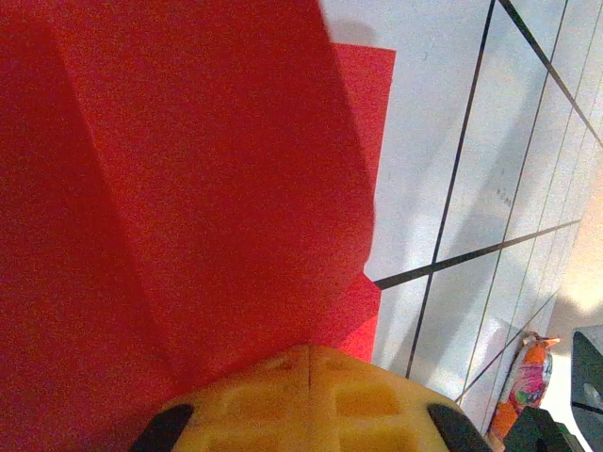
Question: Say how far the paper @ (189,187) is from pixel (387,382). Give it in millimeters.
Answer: 51 mm

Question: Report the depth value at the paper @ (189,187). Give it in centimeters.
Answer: 5.7 cm

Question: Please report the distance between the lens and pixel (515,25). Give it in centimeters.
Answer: 14.7 cm

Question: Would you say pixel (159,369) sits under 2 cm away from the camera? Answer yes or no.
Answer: No

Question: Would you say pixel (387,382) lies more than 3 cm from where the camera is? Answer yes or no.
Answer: Yes

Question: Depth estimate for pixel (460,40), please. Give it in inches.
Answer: 4.5 in

